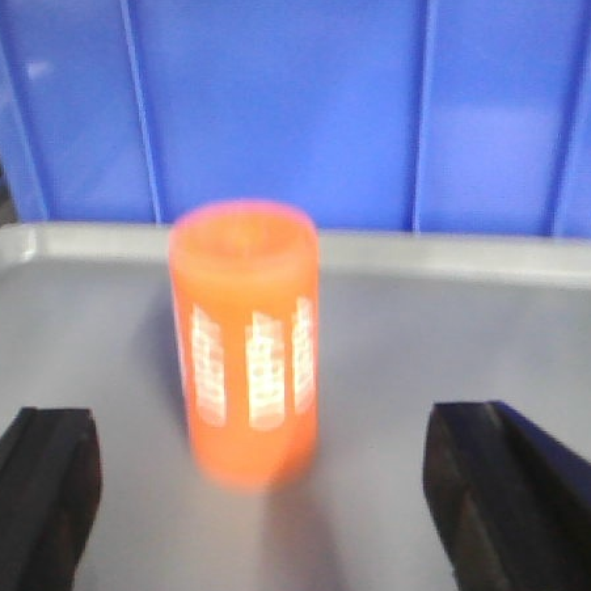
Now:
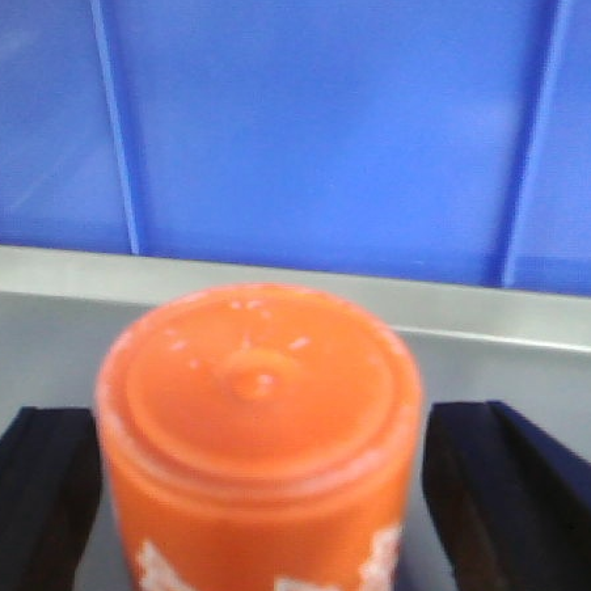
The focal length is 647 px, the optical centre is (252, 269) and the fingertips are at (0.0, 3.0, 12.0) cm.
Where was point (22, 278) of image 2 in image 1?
[80, 243]
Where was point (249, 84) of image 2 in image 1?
[234, 94]
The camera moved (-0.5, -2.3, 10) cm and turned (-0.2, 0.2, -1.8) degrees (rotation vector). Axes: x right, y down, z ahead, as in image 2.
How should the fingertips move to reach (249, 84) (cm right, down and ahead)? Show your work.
Match in image 1: (234, 94)
Lens distortion: small, but the shift is too small to rely on once the turn is undone
Estimated depth ≈ 22.5 cm
Right of the camera = (x - centre x) × depth / focal length = (249 - 252) × 22.5 / 647 = -0.1 cm
Down from the camera = (y - centre y) × depth / focal length = (84 - 269) × 22.5 / 647 = -6.4 cm
Offset = (right, down, depth) - fingertips = (-0.1, -6.4, 22.5) - (0.0, 3.0, 12.0) = (-0.1, -9.4, 10.5) cm
Would closing now pinch that exact spot? no
